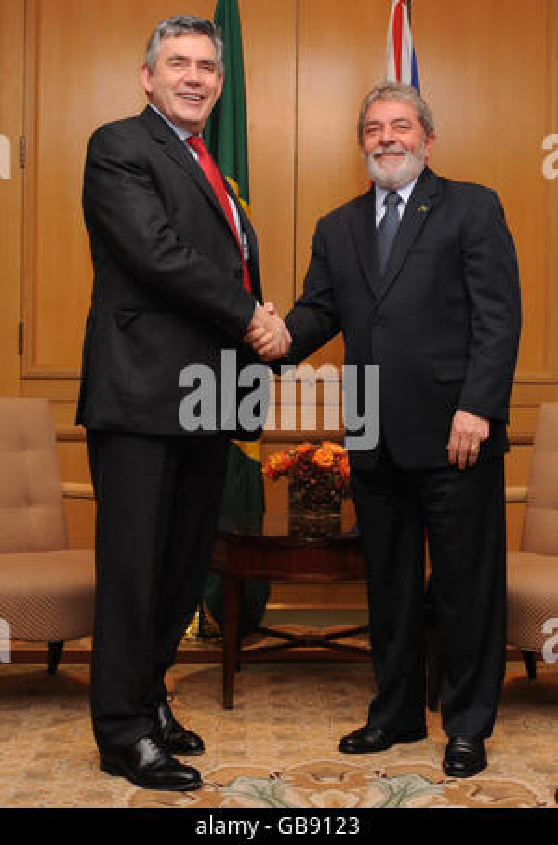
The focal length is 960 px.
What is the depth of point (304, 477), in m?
3.301
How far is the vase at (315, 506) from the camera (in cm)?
330.3
